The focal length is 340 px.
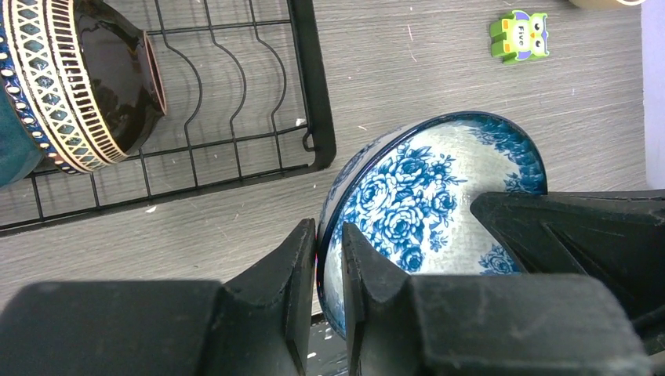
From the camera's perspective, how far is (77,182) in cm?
26.5

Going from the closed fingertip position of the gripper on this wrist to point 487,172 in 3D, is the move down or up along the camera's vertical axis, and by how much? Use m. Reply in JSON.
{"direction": "up", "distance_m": 0.027}

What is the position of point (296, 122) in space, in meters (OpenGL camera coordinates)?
(-0.033, 0.064, -0.319)

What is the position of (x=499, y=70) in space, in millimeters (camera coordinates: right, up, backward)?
(197, 141, -395)

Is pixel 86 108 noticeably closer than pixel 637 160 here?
Yes

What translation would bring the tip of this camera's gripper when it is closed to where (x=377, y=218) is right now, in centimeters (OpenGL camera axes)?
(2.7, 0.2, -3.8)

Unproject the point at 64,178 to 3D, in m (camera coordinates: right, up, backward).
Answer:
(-0.209, 0.009, -0.262)

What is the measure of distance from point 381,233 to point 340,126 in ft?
0.555

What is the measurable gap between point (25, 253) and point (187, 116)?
0.161m

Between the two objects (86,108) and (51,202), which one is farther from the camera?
(51,202)

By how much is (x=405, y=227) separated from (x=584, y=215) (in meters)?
0.085

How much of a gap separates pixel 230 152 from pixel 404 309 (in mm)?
284

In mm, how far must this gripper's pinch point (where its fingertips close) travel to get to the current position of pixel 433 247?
81

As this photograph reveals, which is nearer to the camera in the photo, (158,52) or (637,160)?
(158,52)

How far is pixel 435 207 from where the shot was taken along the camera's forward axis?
194 millimetres

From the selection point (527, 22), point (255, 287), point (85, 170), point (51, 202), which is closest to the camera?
point (255, 287)

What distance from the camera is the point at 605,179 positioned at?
18.58 inches

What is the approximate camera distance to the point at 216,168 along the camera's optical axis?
0.980 feet

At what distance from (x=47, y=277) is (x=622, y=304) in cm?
36.6

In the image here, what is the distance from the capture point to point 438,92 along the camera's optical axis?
370 mm

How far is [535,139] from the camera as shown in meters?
0.422

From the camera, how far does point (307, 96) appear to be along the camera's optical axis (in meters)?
0.310

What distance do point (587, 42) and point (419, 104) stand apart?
273mm

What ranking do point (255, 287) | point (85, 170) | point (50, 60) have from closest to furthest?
1. point (255, 287)
2. point (50, 60)
3. point (85, 170)

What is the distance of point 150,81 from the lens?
0.199 m

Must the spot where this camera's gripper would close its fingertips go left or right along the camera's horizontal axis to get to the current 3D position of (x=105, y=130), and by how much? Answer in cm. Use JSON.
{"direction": "left", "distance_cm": 12.2}

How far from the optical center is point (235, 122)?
30.1cm
